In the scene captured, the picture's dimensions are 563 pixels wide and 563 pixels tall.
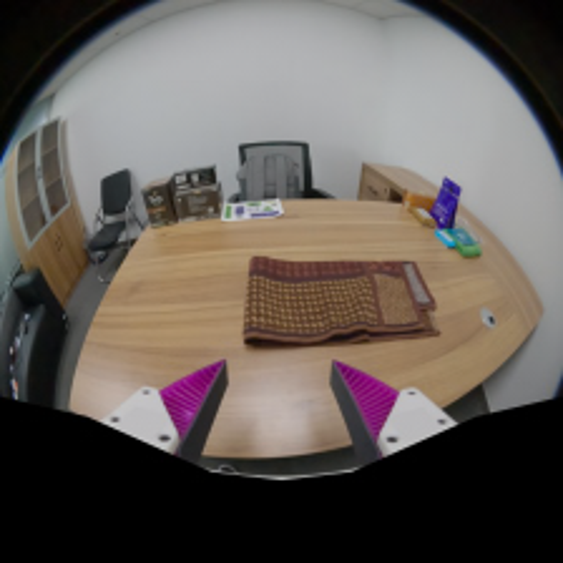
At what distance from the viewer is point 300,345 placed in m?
0.335

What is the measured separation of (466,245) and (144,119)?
7.107ft

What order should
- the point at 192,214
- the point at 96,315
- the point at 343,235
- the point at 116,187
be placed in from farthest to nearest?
the point at 116,187 > the point at 192,214 > the point at 343,235 > the point at 96,315

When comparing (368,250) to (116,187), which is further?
(116,187)

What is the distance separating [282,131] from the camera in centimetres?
143.6

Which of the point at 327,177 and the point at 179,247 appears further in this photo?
the point at 327,177

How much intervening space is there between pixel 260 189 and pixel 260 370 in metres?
0.943

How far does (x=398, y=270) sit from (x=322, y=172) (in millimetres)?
1562

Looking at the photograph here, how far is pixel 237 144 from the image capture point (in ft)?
4.774

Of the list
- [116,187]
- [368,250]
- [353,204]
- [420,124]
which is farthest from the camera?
[116,187]

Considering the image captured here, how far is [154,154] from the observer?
134.7 centimetres

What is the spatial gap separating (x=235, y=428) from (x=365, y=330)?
24.8 centimetres

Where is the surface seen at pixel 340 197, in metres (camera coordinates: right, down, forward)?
(0.538, -0.765, 1.870)

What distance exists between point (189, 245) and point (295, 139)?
1.441 metres

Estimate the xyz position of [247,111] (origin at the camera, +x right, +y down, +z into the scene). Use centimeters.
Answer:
(-26.0, -127.8, 128.1)

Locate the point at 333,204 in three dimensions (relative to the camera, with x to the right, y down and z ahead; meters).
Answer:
(0.177, -0.262, 0.716)

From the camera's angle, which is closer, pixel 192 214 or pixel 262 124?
pixel 192 214

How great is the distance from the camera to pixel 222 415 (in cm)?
24.8

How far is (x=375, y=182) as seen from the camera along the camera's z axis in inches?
48.27

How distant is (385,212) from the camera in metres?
0.701

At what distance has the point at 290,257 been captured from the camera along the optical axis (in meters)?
0.498

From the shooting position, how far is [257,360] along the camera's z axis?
316 mm

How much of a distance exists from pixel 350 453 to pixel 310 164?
1.547m
